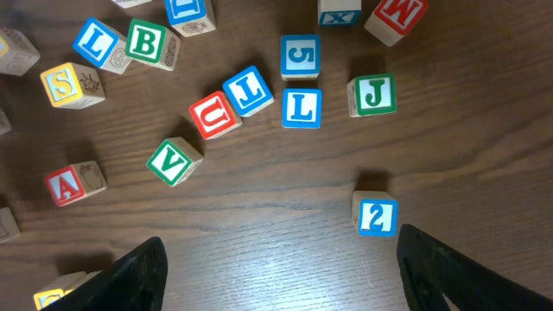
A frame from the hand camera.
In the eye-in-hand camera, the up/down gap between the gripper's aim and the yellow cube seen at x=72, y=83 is 3 cm up.
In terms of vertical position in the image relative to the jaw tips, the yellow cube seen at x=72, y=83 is further up.
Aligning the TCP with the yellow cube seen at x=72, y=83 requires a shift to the left.
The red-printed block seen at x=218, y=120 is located 15 cm from the end effector's fingertips.
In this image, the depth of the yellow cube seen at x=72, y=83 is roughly 23 cm.
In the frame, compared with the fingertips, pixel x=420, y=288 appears lower.
